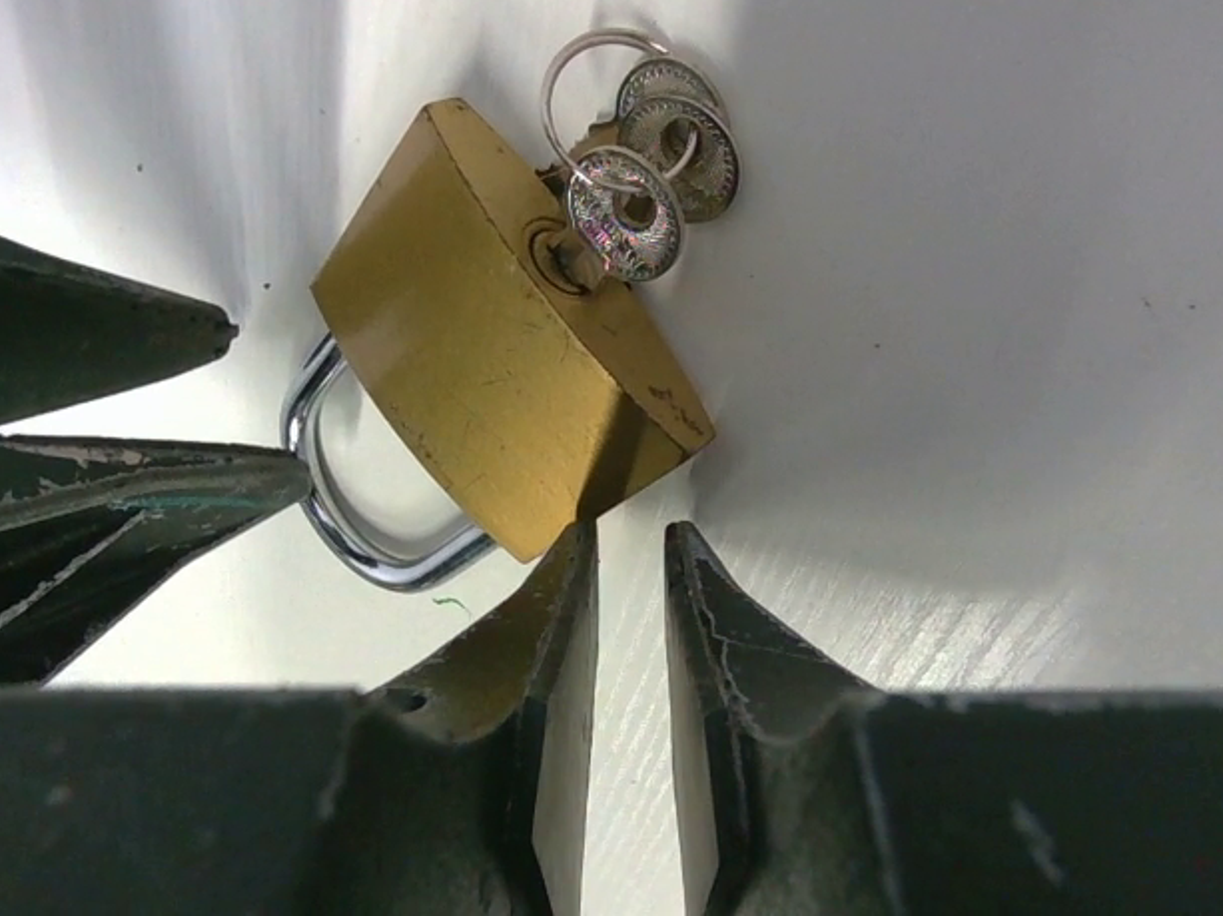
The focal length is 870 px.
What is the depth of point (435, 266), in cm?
13.6
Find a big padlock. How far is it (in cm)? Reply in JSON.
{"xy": [527, 386], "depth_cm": 13.6}
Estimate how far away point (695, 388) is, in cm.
14.4
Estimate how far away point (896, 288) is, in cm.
12.1
